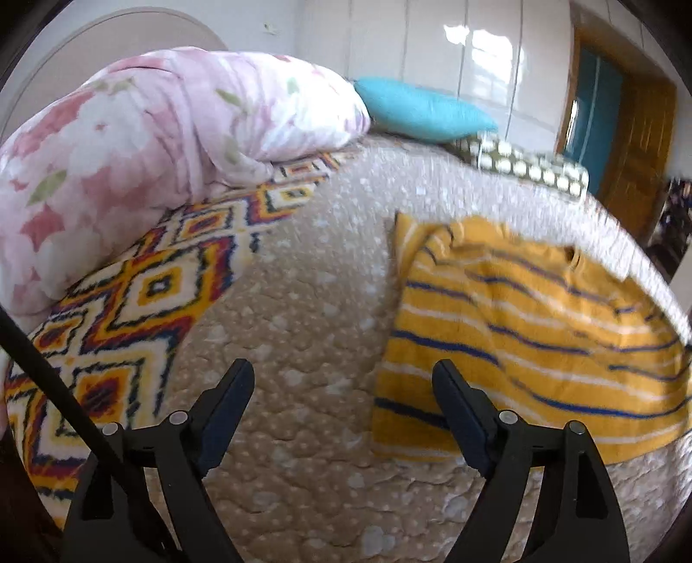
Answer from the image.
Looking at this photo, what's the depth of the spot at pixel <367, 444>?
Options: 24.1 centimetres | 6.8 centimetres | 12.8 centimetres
12.8 centimetres
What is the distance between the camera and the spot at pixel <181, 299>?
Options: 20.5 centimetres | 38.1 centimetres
20.5 centimetres
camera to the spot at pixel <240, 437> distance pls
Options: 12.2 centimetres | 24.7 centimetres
12.2 centimetres
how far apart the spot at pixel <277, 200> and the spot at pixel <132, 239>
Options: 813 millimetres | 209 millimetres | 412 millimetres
209 millimetres
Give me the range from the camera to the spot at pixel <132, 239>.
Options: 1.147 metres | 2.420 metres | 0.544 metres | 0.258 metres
0.258 metres
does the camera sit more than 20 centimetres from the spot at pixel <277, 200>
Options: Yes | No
Yes
